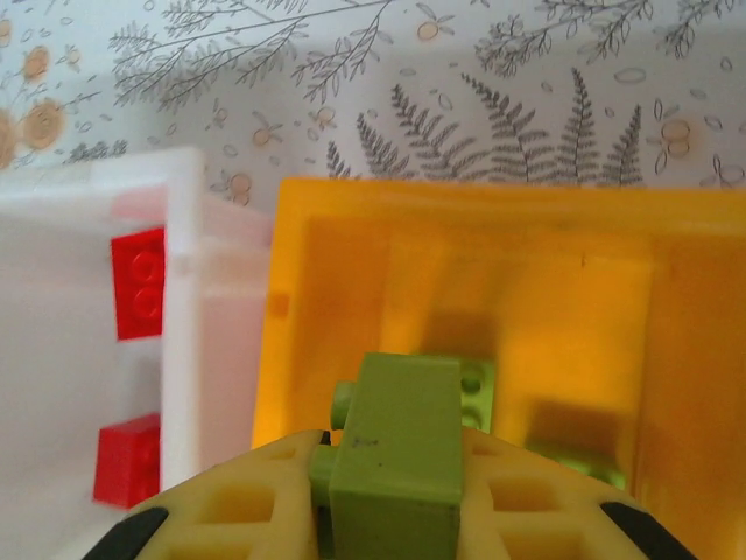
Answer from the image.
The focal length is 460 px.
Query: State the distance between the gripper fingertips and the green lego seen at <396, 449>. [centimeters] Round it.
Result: Close to 3 centimeters.
